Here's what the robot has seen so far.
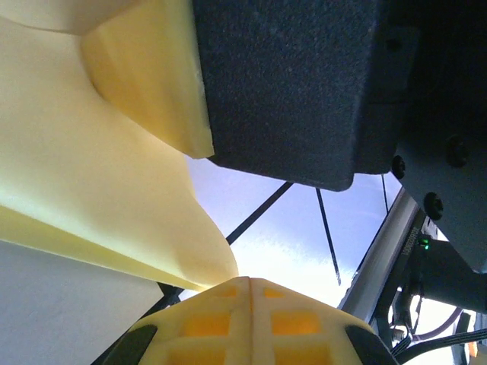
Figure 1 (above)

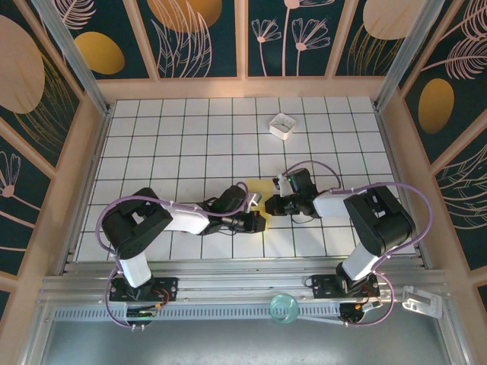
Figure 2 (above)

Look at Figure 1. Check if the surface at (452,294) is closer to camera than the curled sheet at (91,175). no
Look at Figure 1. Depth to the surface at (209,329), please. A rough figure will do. about 0.07 metres
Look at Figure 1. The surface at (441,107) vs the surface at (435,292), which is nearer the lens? the surface at (441,107)
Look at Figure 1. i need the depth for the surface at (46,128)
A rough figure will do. about 0.07 metres
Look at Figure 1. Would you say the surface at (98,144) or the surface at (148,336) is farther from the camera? the surface at (98,144)
